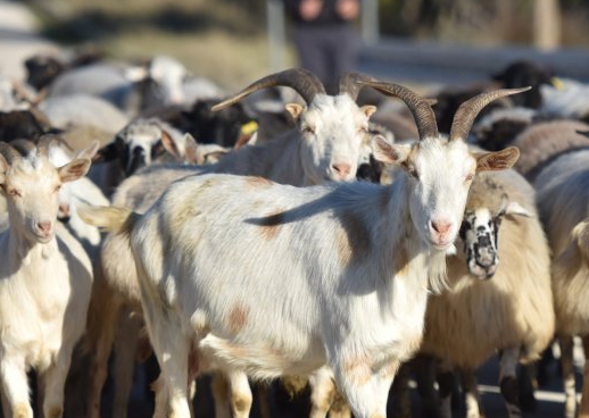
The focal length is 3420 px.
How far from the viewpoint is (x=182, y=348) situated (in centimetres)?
1654

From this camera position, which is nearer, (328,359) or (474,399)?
(328,359)

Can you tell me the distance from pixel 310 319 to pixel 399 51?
35.9 m

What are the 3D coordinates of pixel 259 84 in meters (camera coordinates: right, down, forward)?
(-0.19, -0.67, 18.28)

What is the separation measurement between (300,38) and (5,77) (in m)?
6.21

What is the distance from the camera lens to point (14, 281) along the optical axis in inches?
678

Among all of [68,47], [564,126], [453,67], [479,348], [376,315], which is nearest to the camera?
[376,315]

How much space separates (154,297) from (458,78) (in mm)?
30443

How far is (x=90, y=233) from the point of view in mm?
19328

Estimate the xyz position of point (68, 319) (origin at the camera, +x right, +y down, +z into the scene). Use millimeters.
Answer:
(-1155, 567, 17478)

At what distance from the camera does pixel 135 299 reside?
1804 cm

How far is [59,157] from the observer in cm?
1954

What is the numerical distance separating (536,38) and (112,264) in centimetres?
4864

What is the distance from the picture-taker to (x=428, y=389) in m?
20.7

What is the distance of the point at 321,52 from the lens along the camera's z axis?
3762 cm

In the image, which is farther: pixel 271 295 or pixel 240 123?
pixel 240 123

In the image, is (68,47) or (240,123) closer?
(240,123)

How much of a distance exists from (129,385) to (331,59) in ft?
60.9

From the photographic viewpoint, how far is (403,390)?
1978 centimetres

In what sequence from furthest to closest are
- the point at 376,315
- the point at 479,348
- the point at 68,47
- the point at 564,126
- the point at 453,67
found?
the point at 68,47
the point at 453,67
the point at 564,126
the point at 479,348
the point at 376,315

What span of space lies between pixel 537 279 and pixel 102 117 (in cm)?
1100

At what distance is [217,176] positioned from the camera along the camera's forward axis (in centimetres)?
1710

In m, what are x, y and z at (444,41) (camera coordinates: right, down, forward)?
(2.92, -3.28, 66.86)
